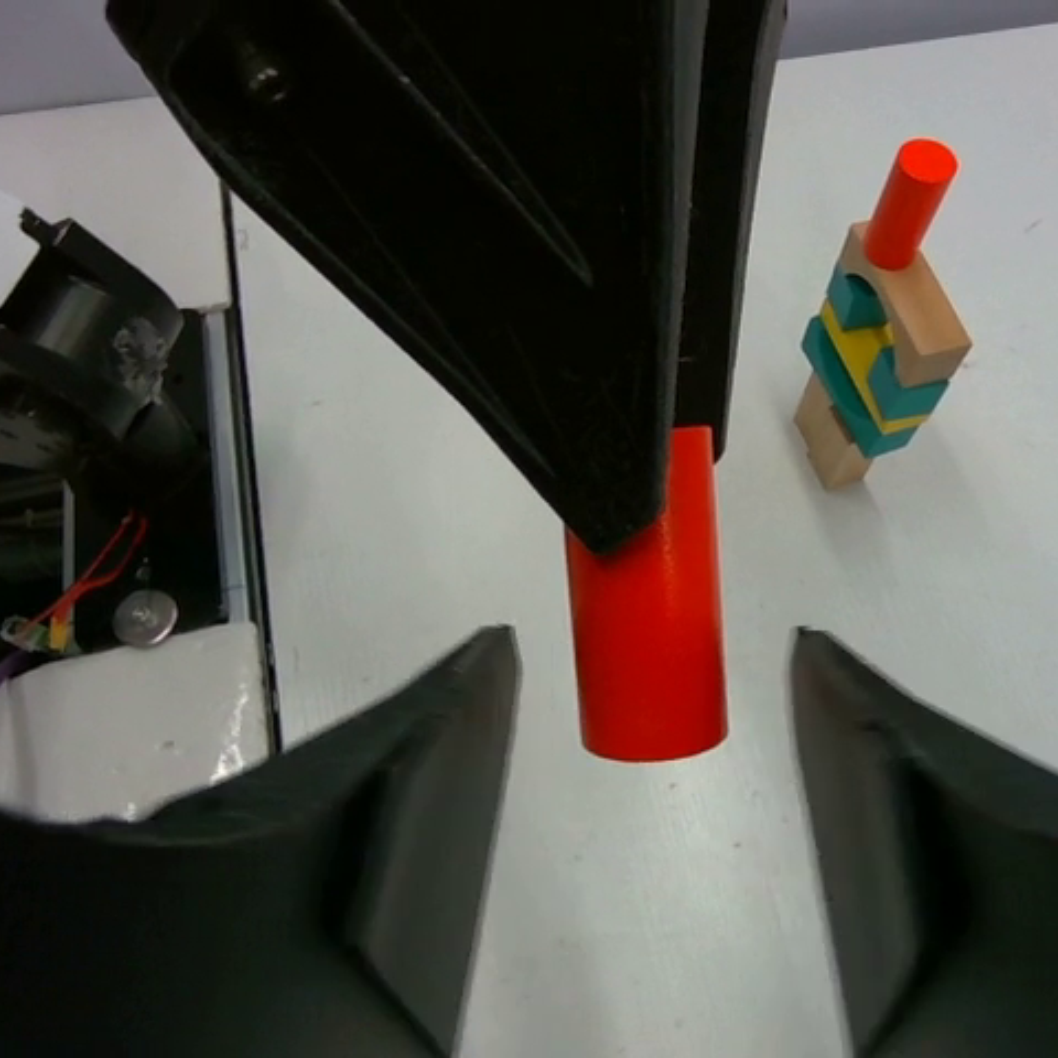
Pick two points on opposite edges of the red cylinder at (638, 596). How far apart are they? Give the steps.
True span ≈ 2.3 cm
Edges: (571, 600), (718, 592)
Span in the image = √((718 - 571)² + (600 - 592)²) = 147 px
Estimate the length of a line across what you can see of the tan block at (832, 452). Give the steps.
True span ≈ 5.3 cm
Edges: (800, 401), (851, 481)
Span in the image = √((851 - 800)² + (481 - 401)²) = 95 px
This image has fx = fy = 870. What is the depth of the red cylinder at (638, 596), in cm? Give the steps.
Depth = focal length × true span / span in the image = 870 × 2.3 / 147 = 13.6 cm
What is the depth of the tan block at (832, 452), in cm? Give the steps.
Depth = focal length × true span / span in the image = 870 × 5.3 / 95 = 48.5 cm
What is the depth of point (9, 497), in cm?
45.2
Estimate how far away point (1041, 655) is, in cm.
44.5
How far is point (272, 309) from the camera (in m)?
0.511
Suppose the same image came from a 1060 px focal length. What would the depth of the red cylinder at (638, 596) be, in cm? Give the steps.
Depth = focal length × true span / span in the image = 1060 × 2.3 / 147 = 16.6 cm
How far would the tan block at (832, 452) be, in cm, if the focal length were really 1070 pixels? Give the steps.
Depth = focal length × true span / span in the image = 1070 × 5.3 / 95 = 59.7 cm
